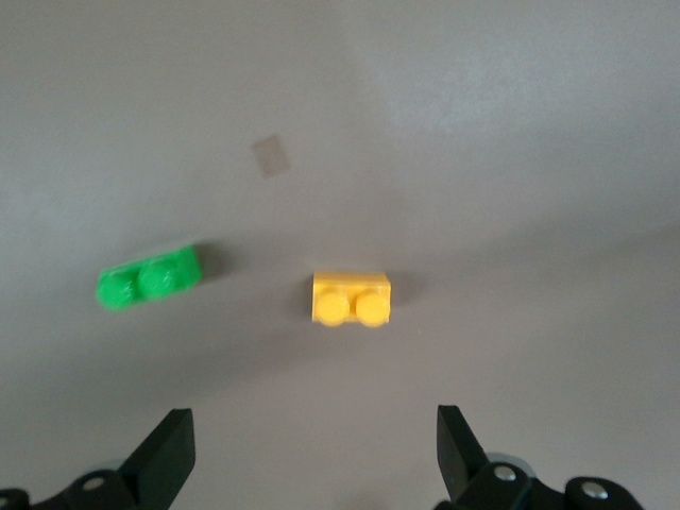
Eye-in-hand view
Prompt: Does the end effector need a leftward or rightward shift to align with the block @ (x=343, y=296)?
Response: right

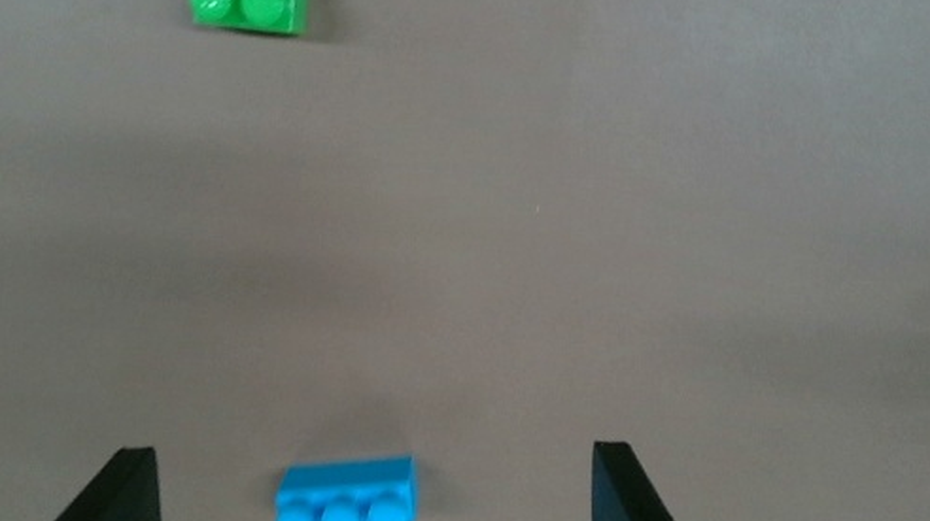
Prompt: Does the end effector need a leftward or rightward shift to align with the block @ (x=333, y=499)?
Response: left

